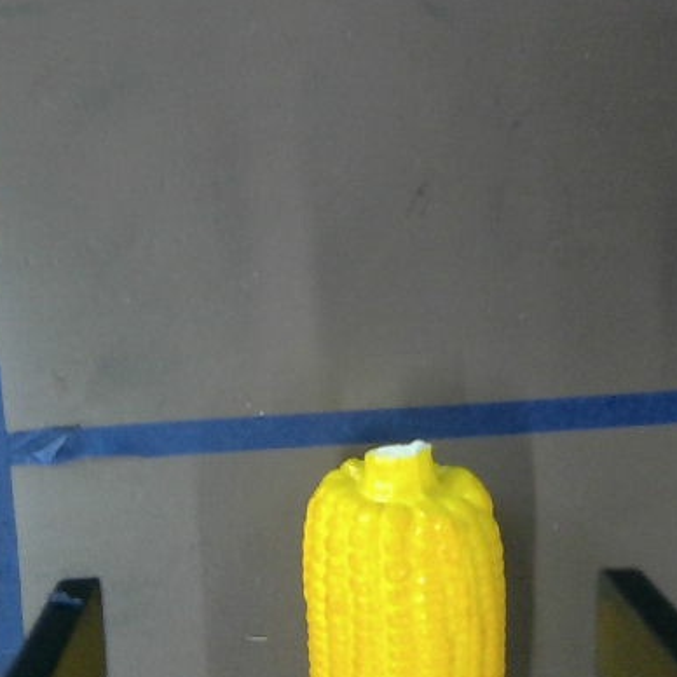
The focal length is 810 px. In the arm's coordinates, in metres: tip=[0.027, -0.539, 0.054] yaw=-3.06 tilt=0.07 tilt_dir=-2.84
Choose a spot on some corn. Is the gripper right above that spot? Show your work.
Corn: at (403, 543)
Going straight down, the gripper lands at: (324, 521)
Gap right in the image: about 0.017 m
Gap up in the image: about -0.002 m
Image right, in the arm's axes = (cos(yaw), sin(yaw)) = (cos(-3.06), sin(-3.06)) = (-0.997, -0.082)
Image up, in the arm's axes = (-sin(yaw), cos(yaw)) = (0.082, -0.997)
Move = gap right * image right + gap up * image up = 0.017 * (-0.997, -0.082) + (-0.002) * (0.082, -0.997) = (-0.017, 0.001) m
New position = tip + move = (0.027, -0.539) + (-0.017, 0.001) = (0.010, -0.538) m
Distance to move = sqrt((-0.017)^2 + 0.001^2) = 0.017 m
Lined up (within 0.02 m)? 0.017 < 0.02, so yes
